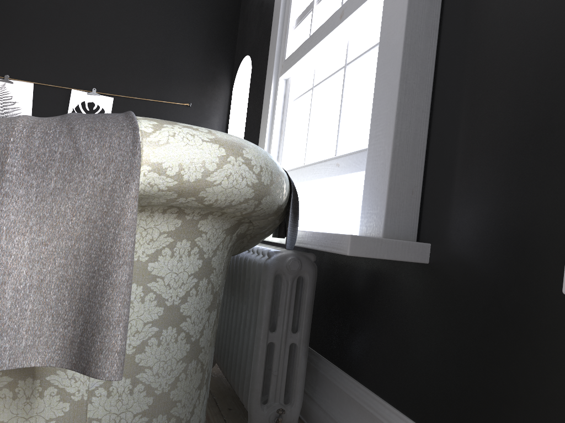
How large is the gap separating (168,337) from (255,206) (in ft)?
1.38

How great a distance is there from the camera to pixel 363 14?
2.18m

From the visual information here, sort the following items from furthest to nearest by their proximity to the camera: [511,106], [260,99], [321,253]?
[260,99], [321,253], [511,106]

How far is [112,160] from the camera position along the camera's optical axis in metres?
0.99

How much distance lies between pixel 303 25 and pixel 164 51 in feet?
8.96

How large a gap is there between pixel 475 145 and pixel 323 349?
1.27 meters

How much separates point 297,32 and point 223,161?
2163mm

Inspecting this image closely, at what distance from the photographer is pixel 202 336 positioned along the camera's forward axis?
1.45m

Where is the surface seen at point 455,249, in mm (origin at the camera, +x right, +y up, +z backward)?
(529, -86, -1497)

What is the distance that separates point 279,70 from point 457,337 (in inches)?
90.0

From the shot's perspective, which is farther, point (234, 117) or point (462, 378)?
point (234, 117)

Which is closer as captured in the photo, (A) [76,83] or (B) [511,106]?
(B) [511,106]

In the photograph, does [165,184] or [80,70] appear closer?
[165,184]

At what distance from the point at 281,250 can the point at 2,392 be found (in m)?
1.19

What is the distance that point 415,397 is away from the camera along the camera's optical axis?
63.2 inches

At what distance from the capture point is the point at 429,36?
1695 mm

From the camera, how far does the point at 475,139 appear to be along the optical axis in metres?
1.47

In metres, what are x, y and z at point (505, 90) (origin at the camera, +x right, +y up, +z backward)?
(0.62, 0.37, -1.37)

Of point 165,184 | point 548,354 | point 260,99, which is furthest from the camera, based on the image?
point 260,99

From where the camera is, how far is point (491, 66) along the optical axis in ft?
4.71

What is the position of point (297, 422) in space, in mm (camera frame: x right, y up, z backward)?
(66, -869, -2112)

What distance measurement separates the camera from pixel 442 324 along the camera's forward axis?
1.52 m

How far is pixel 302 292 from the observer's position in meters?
2.18
